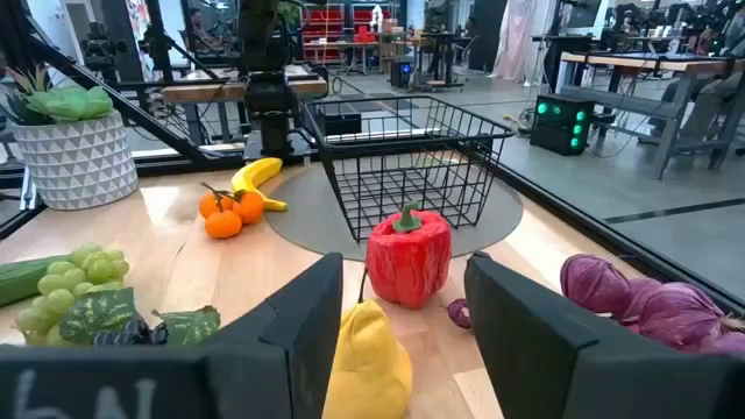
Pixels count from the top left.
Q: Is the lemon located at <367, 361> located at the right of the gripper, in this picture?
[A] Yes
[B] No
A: B
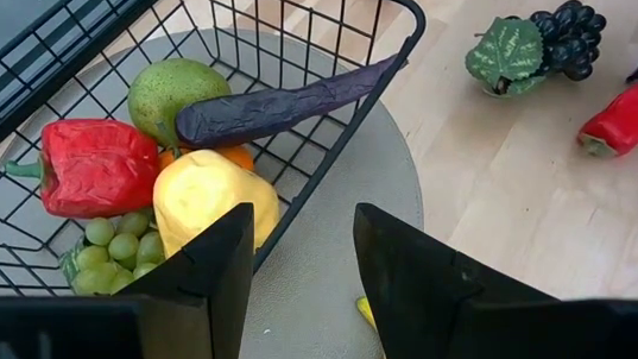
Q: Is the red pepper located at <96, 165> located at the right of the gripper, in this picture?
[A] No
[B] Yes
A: A
